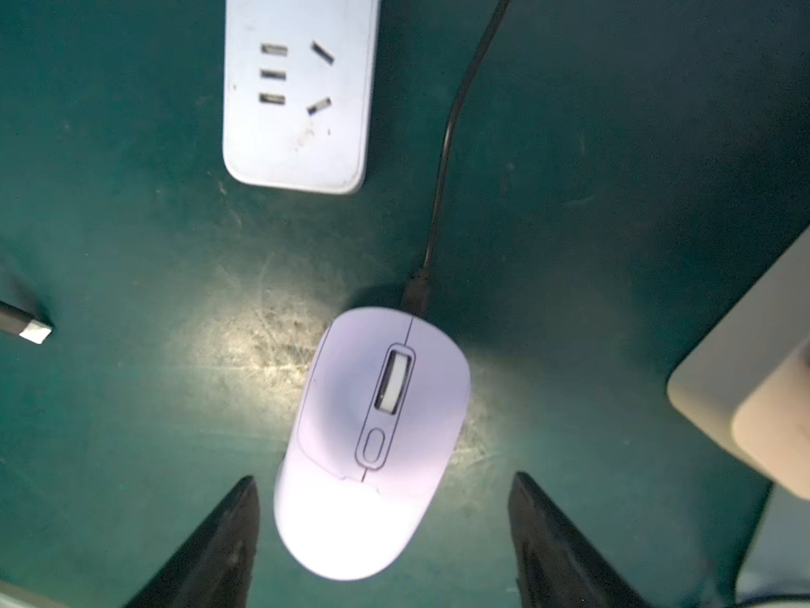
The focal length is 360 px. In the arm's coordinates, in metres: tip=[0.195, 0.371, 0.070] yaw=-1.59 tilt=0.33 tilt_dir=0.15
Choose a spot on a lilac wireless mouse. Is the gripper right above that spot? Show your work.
Lilac wireless mouse: at (377, 441)
Spot straight below the gripper: (395, 475)
Gap right in the picture: about -0.005 m
Gap up in the picture: about 0.009 m
Picture right, in the arm's axes = (cos(yaw), sin(yaw)) = (cos(-1.59), sin(-1.59)) = (-0.019, -1.000)
Picture up, in the arm's axes = (-sin(yaw), cos(yaw)) = (1.000, -0.019)
Move = gap right * picture right + gap up * picture up = -0.005 * (-0.019, -1.000) + 0.009 * (1.000, -0.019) = (0.009, 0.005) m
New position = tip + move = (0.195, 0.371) + (0.009, 0.005) = (0.204, 0.376) m
Distance to move = sqrt(0.009^2 + 0.005^2) = 0.010 m
Lined up (within 0.02 m)? 0.010 < 0.02, so yes
